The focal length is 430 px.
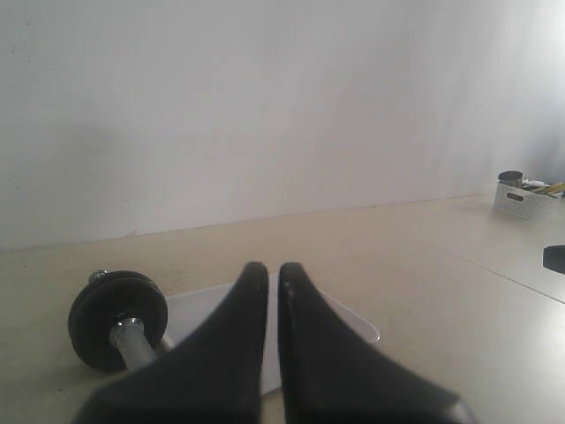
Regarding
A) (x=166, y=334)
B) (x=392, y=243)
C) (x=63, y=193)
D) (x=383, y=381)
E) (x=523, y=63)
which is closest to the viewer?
(x=383, y=381)

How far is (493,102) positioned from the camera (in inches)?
45.20

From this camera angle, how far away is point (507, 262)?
0.775 meters

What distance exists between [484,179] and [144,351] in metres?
1.175

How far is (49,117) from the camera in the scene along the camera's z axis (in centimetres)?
55.0

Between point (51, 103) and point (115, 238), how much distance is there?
216 millimetres

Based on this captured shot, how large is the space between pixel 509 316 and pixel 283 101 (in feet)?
1.555

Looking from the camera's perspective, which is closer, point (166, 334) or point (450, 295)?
point (166, 334)

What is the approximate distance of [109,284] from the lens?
37.0cm

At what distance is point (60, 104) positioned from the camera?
0.552 meters

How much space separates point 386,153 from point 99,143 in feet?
2.024

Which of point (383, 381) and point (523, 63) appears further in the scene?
point (523, 63)

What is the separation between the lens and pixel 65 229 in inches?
24.02

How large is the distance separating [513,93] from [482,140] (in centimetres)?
15.5

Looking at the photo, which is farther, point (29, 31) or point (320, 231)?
point (320, 231)

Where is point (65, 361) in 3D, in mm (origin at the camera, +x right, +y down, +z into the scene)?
(-194, 153, 398)

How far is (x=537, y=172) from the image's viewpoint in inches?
57.99

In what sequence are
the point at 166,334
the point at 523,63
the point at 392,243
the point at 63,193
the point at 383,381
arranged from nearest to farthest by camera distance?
the point at 383,381, the point at 166,334, the point at 63,193, the point at 392,243, the point at 523,63

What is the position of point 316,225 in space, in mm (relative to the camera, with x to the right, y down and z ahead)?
(69, 64, 831)

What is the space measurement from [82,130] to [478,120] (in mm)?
963

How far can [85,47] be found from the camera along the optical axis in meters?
0.547

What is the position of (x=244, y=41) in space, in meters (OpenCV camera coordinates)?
(-0.055, -0.232, 0.673)

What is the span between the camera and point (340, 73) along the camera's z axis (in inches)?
32.04
